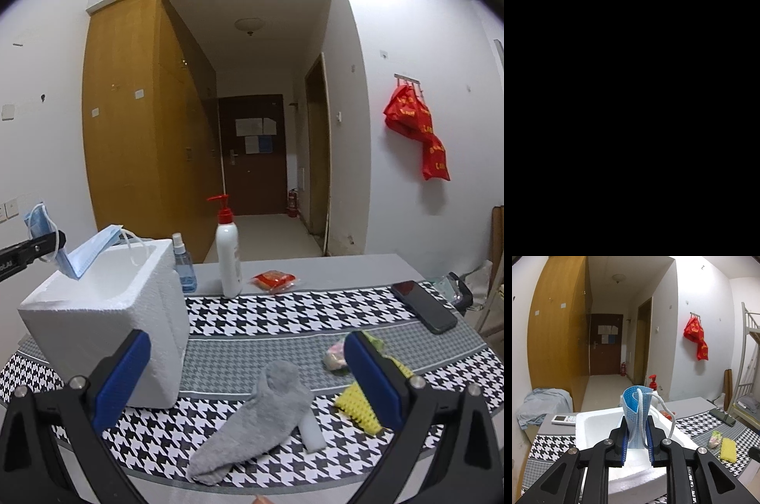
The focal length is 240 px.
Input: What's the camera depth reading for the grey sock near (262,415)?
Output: ~22.2 cm
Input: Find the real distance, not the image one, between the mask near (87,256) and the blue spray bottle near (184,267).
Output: ~26.8 cm
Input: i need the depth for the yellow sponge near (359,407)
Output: ~21.0 cm
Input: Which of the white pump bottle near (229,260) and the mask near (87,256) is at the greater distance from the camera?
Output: the white pump bottle
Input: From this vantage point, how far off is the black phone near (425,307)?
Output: ~36.3 cm
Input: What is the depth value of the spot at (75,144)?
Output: ~115.4 cm
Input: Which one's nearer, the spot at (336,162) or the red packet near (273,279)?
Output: the red packet near (273,279)
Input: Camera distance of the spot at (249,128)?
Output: ~348.1 cm
